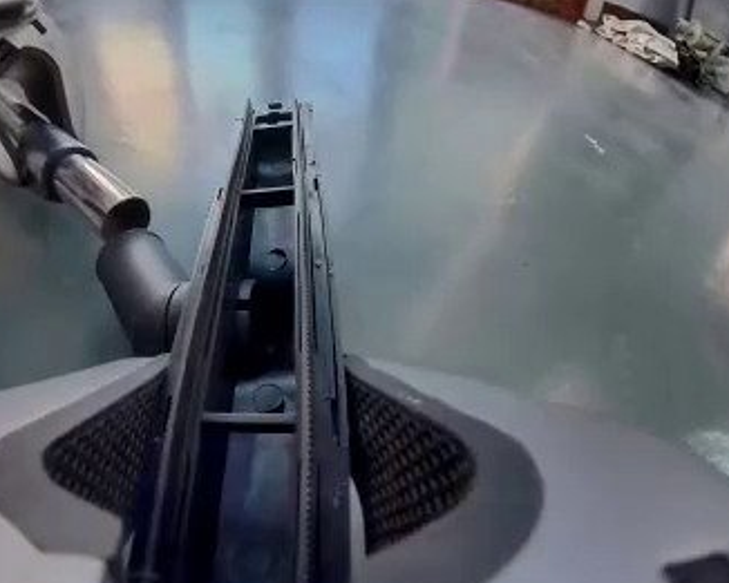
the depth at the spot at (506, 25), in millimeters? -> 772 millimeters
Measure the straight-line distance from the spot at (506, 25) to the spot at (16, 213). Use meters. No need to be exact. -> 1.14 meters
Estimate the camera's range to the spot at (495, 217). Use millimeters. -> 275 millimeters
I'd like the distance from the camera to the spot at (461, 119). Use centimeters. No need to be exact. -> 36 centimeters
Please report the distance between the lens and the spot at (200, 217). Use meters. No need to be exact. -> 0.21 meters
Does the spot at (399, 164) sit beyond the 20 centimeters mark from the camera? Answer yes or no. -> yes
